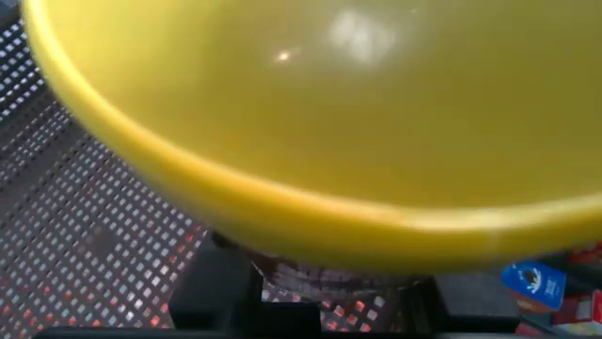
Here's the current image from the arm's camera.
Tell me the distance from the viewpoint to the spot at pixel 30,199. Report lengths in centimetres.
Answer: Roughly 37.0 centimetres.
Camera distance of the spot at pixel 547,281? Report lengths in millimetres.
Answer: Roughly 396 millimetres.
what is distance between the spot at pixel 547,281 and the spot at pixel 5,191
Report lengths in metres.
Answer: Roughly 0.703 metres.
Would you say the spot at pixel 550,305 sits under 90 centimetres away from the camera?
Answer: Yes.
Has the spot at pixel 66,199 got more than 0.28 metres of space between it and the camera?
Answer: Yes.
